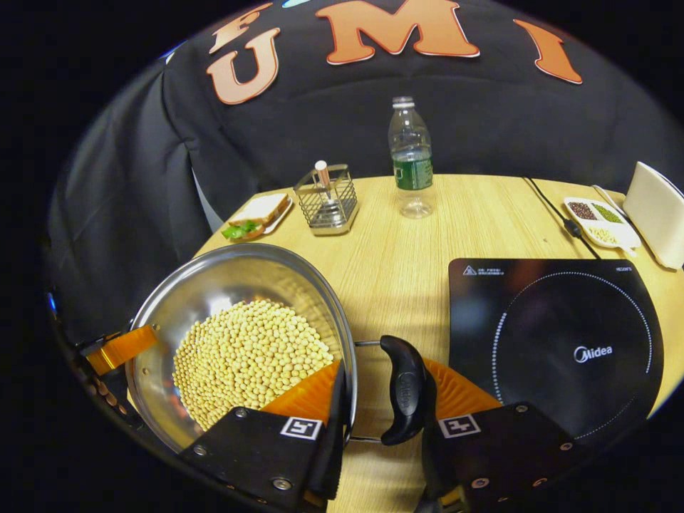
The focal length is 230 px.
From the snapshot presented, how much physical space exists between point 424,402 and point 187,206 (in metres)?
0.810

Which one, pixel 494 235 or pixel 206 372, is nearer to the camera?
pixel 206 372

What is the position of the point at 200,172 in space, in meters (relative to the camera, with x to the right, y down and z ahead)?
(-0.473, -0.306, 0.592)

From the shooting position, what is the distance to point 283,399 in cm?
8.7

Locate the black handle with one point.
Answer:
(407, 389)

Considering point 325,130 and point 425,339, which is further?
point 325,130

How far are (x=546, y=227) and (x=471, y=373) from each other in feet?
1.030

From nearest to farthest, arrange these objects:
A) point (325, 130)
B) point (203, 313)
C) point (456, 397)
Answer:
point (456, 397), point (203, 313), point (325, 130)

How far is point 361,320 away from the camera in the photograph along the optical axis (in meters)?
0.249

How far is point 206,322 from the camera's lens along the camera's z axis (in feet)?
0.771

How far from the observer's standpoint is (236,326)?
8.61 inches

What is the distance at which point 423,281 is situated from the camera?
0.265m

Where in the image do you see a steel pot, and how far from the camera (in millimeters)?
(227, 286), 241 millimeters

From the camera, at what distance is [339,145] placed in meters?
0.542

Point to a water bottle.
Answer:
(411, 161)

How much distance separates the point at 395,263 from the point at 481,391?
23.6 cm

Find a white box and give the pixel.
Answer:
[660,213]

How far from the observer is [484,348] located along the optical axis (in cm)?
13.8

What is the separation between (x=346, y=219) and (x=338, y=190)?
5.8 centimetres

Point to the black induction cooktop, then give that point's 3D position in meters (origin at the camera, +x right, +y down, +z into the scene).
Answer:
[555,341], at (0.170, 0.080, 0.112)

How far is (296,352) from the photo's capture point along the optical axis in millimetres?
183

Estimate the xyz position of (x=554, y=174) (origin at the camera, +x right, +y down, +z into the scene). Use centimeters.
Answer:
(54.6, -25.8, 36.8)

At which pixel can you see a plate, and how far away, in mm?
(282, 215), 476 mm
